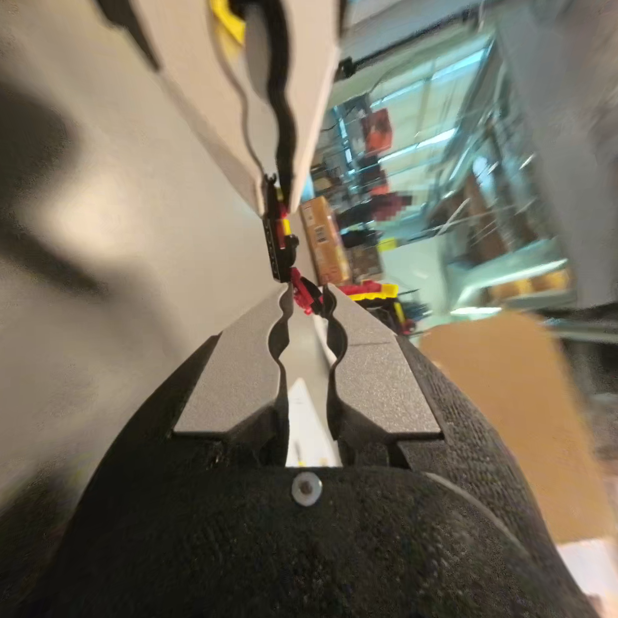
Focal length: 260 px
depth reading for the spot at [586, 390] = 274.2 cm
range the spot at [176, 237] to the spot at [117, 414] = 9.9 cm
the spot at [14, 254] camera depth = 8.2 cm
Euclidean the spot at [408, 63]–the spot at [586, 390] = 398.1 cm
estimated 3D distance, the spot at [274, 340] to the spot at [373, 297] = 7.8 cm
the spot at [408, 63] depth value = 280.8 cm
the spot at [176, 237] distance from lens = 15.4 cm
